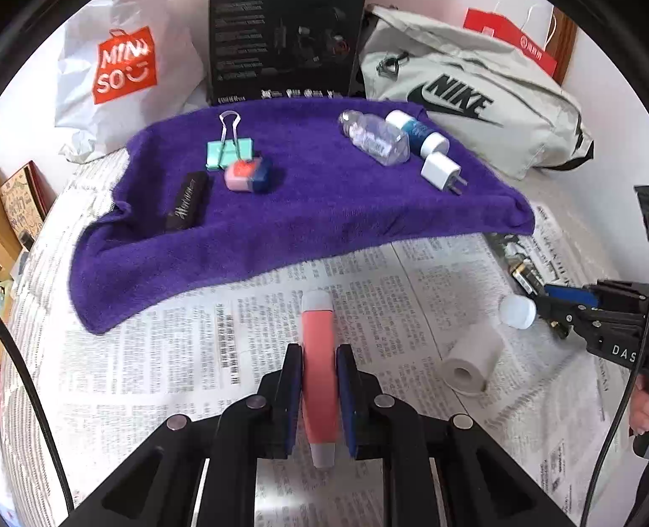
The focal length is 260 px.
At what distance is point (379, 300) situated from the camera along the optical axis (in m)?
0.155

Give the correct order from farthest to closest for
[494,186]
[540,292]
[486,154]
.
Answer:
[486,154]
[494,186]
[540,292]

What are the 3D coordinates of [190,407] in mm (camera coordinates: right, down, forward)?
(-68, 72, 103)

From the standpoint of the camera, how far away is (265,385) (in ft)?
0.288

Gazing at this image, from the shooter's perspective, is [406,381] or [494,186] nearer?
[406,381]

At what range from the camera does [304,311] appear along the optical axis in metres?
0.128

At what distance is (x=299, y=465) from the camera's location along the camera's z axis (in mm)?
92

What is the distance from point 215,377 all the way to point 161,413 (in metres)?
0.038

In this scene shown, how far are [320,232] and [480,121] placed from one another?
318 millimetres

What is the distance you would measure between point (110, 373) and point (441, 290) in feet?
0.724

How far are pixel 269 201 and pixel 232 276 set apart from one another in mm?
72

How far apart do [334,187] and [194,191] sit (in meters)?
0.112

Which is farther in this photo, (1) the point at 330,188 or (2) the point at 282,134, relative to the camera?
(2) the point at 282,134

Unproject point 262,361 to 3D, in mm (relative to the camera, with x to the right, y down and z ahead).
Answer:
(-32, 51, 125)

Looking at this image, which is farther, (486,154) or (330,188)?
(486,154)

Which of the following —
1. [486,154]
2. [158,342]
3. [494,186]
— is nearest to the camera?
[158,342]

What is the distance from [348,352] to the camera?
0.109 m

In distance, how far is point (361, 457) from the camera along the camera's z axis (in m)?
0.062

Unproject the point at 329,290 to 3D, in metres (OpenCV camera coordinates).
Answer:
(0.003, 0.016, 0.156)

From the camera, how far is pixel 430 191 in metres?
0.225

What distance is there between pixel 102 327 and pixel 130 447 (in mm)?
77

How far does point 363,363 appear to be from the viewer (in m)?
0.130

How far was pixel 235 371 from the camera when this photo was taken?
0.392 ft
